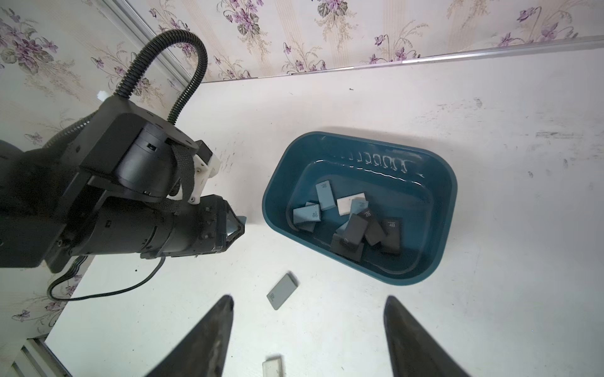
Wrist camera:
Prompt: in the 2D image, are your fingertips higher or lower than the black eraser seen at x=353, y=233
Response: lower

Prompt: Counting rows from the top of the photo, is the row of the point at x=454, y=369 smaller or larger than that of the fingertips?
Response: larger

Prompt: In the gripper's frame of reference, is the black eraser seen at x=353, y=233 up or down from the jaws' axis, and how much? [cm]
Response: down: 9.5 cm

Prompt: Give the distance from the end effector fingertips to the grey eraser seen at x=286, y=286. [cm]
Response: around 24.7 cm

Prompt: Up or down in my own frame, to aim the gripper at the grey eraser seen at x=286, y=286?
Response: down

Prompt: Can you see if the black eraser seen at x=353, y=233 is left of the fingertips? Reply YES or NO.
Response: NO

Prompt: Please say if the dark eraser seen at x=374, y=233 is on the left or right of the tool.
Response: right

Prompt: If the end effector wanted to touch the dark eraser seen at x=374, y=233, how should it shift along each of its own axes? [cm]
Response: right: 9.5 cm, then down: 9.6 cm, then forward: 17.3 cm

